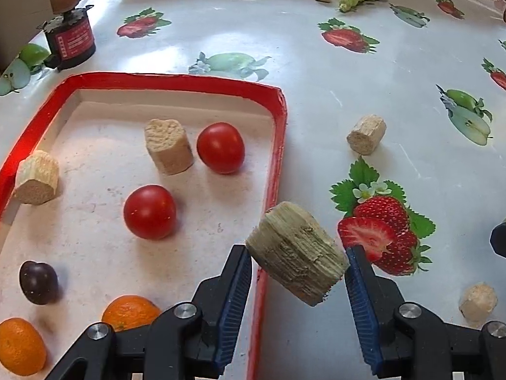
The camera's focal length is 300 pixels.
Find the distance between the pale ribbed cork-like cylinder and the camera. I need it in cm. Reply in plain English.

Seen from the camera, the pale ribbed cork-like cylinder lies at a depth of 10.6cm.

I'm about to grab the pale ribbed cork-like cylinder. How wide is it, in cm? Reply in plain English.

The pale ribbed cork-like cylinder is approximately 3.7cm in width.

